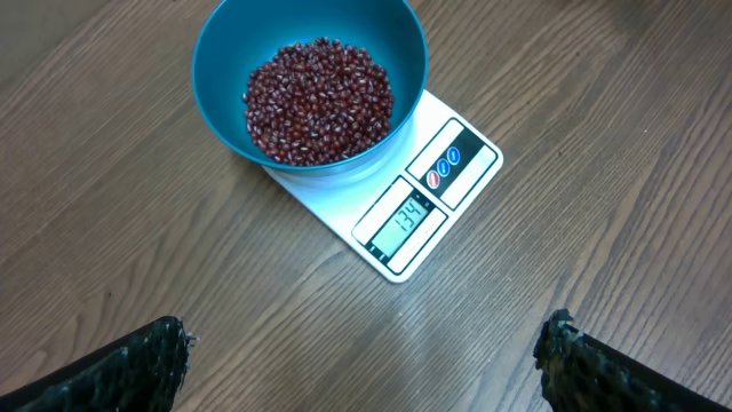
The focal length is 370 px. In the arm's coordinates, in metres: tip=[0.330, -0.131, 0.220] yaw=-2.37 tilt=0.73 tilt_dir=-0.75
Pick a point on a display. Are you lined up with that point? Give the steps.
Display: pixel (410, 215)
Spot straight below the gripper: (377, 320)
Gap right in the picture: about 0.028 m
Gap up in the picture: about 0.086 m
Picture right, in the arm's axes = (cos(yaw), sin(yaw)) = (cos(-2.37), sin(-2.37)) = (-0.717, -0.697)
Picture up, in the arm's axes = (-sin(yaw), cos(yaw)) = (0.697, -0.717)
Move = gap right * picture right + gap up * picture up = 0.028 * (-0.717, -0.697) + 0.086 * (0.697, -0.717) = (0.040, -0.081) m
New position = tip + move = (0.330, -0.131) + (0.040, -0.081) = (0.370, -0.212) m
Distance to move = sqrt(0.040^2 + (-0.081)^2) = 0.090 m
Lined up (within 0.02 m)? 0.090 >= 0.02, so no
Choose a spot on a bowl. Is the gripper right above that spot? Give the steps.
Bowl: pixel (249, 28)
Spot straight below the gripper: (377, 320)
Gap right in the picture: about -0.101 m
Gap up in the picture: about 0.227 m
Picture right, in the arm's axes = (cos(yaw), sin(yaw)) = (cos(-2.37), sin(-2.37)) = (-0.717, -0.697)
Picture up, in the arm's axes = (-sin(yaw), cos(yaw)) = (0.697, -0.717)
Move = gap right * picture right + gap up * picture up = -0.101 * (-0.717, -0.697) + 0.227 * (0.697, -0.717) = (0.231, -0.092) m
New position = tip + move = (0.330, -0.131) + (0.231, -0.092) = (0.561, -0.223) m
Distance to move = sqrt(0.231^2 + (-0.092)^2) = 0.249 m
Lined up (within 0.02 m)? 0.249 >= 0.02, so no
